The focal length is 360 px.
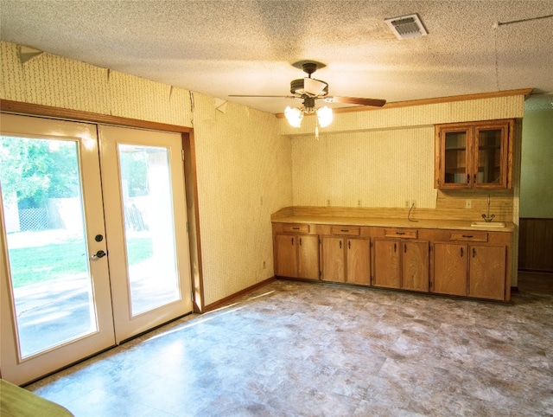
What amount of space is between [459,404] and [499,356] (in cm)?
88

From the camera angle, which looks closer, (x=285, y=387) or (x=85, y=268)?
(x=285, y=387)

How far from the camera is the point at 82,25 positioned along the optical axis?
7.13 feet

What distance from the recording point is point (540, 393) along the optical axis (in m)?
2.47

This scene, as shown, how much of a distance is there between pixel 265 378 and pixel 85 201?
2.10 m

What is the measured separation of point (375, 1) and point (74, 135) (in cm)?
251

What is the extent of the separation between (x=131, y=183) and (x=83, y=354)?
1.57 metres

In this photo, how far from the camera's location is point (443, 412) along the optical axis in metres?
2.31

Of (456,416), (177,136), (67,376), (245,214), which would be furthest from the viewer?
(245,214)

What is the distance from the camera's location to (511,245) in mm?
4516

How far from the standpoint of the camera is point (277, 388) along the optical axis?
2637 mm

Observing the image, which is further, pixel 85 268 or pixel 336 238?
pixel 336 238

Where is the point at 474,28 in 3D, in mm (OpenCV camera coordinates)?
(1287, -1163, 2322)

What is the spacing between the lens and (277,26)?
221 cm

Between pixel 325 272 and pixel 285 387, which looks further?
pixel 325 272

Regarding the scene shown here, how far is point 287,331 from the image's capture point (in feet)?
11.8

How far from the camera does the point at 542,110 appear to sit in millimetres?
5480

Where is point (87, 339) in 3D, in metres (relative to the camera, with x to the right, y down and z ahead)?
(-1.65, 1.14, 3.12)

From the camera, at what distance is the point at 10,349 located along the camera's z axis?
8.55ft

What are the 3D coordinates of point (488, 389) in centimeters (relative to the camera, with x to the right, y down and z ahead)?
(150, 128, 253)

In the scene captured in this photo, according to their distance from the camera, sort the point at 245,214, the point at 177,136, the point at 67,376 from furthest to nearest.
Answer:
the point at 245,214, the point at 177,136, the point at 67,376

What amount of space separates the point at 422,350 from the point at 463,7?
2.63m

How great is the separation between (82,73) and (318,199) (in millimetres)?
3802
